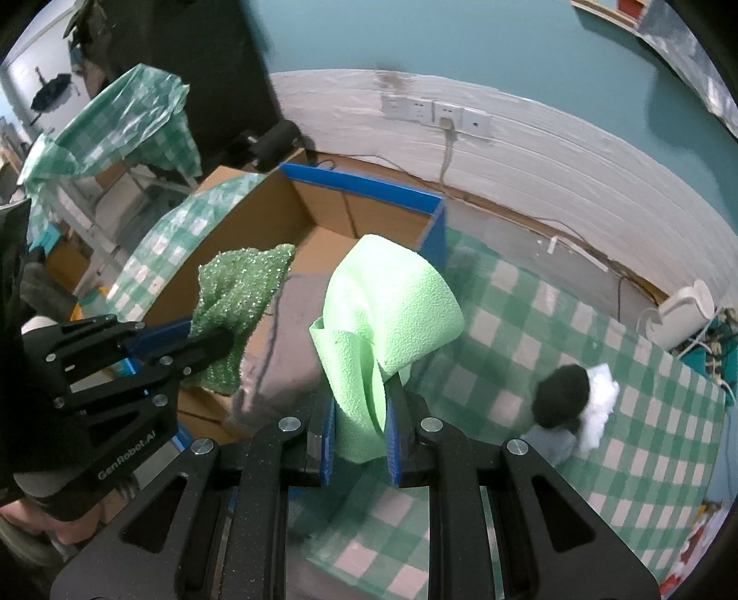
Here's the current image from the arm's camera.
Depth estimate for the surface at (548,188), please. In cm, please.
63 centimeters
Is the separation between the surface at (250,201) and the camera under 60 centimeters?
yep
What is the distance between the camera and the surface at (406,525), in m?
0.21 meters
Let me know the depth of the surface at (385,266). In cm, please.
11 centimeters
